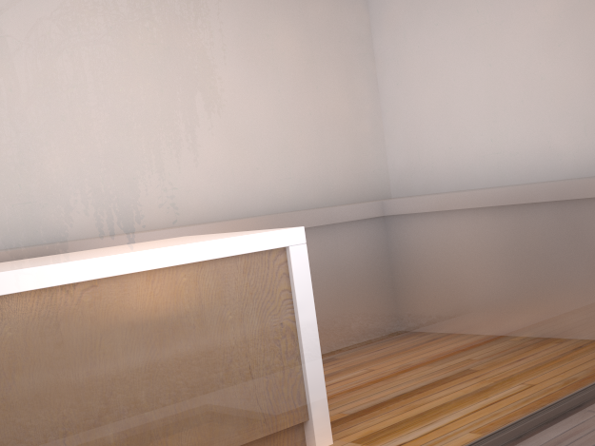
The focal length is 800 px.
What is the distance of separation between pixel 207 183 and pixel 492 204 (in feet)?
3.04

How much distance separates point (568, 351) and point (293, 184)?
121 cm

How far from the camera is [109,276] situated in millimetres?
1856

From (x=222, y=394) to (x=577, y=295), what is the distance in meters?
1.34

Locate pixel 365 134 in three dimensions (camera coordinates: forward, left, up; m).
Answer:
(2.22, -0.17, 0.24)

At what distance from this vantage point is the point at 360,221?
2201mm

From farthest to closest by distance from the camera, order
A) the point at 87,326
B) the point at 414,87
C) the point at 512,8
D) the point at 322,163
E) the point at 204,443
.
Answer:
the point at 512,8
the point at 414,87
the point at 322,163
the point at 204,443
the point at 87,326

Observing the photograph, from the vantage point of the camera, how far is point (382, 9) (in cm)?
227

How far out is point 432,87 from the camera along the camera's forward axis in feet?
7.76

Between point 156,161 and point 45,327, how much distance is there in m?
0.40

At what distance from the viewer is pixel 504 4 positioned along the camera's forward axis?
8.37 ft

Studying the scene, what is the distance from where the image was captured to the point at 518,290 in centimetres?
253

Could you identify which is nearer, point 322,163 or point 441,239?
point 322,163

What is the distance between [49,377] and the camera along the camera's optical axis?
1787 millimetres

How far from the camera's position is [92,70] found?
1.86 m

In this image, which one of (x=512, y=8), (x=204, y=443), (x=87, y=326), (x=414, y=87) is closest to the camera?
(x=87, y=326)

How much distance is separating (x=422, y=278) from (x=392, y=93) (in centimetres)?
53

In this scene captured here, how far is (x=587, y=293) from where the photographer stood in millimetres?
2740

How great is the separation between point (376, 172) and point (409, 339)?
1.57 ft

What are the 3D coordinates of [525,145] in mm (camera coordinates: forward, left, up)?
(2583, -721, 263)

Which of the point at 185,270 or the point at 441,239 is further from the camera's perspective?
the point at 441,239

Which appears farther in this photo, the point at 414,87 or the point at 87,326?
the point at 414,87

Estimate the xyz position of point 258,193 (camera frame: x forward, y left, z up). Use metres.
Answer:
(2.05, 0.08, 0.07)
